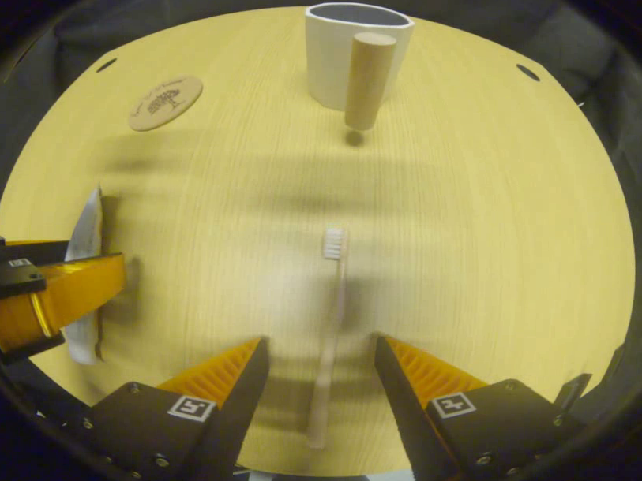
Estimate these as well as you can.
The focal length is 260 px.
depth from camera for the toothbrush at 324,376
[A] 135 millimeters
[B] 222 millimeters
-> A
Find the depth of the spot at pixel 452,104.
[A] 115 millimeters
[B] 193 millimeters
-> B
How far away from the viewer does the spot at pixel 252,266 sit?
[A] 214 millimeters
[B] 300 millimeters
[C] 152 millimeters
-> C
